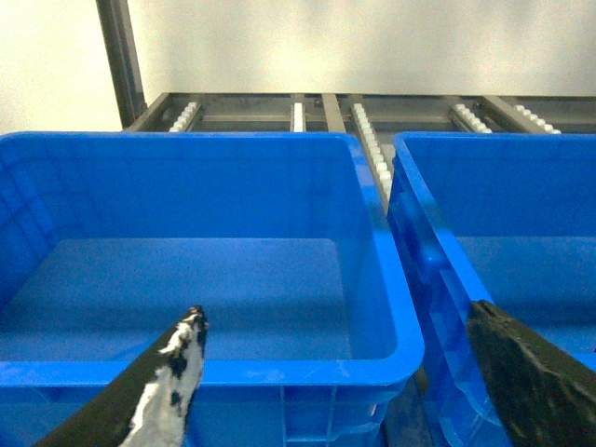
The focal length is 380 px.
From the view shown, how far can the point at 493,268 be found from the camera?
20.20 inches

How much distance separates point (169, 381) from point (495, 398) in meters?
0.074

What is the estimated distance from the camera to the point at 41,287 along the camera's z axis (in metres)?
0.471

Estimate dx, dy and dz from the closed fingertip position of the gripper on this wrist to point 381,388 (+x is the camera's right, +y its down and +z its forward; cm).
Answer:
(3.4, 6.5, 11.4)

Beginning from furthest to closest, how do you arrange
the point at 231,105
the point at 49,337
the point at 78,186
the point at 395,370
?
1. the point at 231,105
2. the point at 78,186
3. the point at 49,337
4. the point at 395,370

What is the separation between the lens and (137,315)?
17.52 inches

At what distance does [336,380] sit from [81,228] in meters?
0.473

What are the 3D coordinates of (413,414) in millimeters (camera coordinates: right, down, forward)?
(95, 159, 333)

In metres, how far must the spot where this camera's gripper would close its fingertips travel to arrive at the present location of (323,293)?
0.373

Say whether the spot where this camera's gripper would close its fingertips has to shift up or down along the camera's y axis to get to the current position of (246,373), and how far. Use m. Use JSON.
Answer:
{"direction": "down", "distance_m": 0.052}

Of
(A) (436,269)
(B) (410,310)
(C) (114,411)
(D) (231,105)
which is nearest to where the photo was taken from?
(C) (114,411)

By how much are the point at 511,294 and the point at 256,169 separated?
0.362 meters

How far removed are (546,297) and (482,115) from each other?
2.342 feet

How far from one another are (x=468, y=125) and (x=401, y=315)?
0.889 metres

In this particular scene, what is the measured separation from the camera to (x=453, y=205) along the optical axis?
20.49 inches

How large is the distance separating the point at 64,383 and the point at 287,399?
0.379 ft

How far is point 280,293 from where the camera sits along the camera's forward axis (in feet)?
1.542

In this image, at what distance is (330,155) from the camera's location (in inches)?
18.13

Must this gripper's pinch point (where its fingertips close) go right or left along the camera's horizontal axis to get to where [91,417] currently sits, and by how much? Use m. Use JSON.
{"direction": "left", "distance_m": 0.045}

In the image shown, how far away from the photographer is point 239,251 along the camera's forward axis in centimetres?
52.5

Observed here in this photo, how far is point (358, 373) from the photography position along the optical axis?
0.668 ft

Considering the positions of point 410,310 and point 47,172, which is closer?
point 410,310

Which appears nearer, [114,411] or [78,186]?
[114,411]

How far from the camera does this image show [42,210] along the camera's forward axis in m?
0.497

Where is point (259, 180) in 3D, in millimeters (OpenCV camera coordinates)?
(-59, -70, 484)

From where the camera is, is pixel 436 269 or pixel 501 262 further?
pixel 501 262

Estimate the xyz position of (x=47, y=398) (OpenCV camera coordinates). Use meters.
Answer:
(-0.140, 0.088, 0.204)
